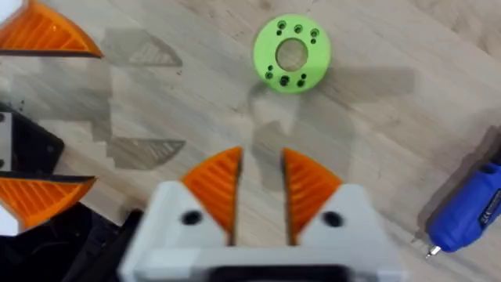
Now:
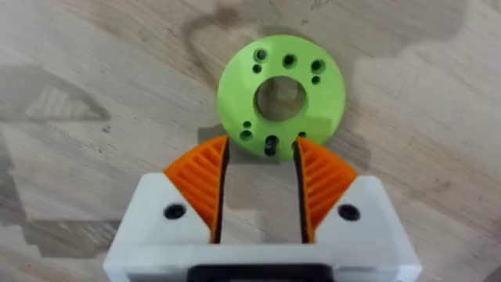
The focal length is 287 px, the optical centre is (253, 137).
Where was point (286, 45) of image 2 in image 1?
[296, 19]
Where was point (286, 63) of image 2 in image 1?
[296, 30]
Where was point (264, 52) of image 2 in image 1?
[284, 22]
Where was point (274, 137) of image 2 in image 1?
[286, 77]
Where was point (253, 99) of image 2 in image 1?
[275, 52]
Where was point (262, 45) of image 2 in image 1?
[282, 19]
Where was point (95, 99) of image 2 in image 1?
[175, 52]
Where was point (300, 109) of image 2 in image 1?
[304, 64]
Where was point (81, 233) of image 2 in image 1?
[147, 149]
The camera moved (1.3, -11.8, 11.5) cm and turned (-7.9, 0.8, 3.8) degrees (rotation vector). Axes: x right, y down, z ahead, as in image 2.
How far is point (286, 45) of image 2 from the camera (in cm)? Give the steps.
Same point in image 1: (296, 19)
Lens distortion: small
Without the rotation = (296, 19) rotated by (7.9, -0.8, -3.8) degrees = (285, -33)
Parallax in y = -33 − 45 = -78 px
Pixels from centre = -33 − 137 = -170 px
Depth = (focal length × move down − pixels from centre × move ahead) ÷ parallax = (287 × (-11.8) − (-170) × 11.5) ÷ (-78) = (-3386.6 − (-1955)) ÷ (-78) = -1431.6 ÷ (-78) = 18.4 cm
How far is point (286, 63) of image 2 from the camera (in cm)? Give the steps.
Same point in image 1: (296, 30)
Lens distortion: small
Without the rotation = (296, 30) rotated by (7.9, -0.8, -3.8) degrees = (286, -20)
Parallax in y = -20 − 63 = -83 px
Pixels from centre = -20 − 137 = -157 px
Depth = (focal length × move down − pixels from centre × move ahead) ÷ parallax = (287 × (-11.8) − (-157) × 11.5) ÷ (-83) = (-3386.6 − (-1805.5)) ÷ (-83) = -1581.1 ÷ (-83) = 19.0 cm
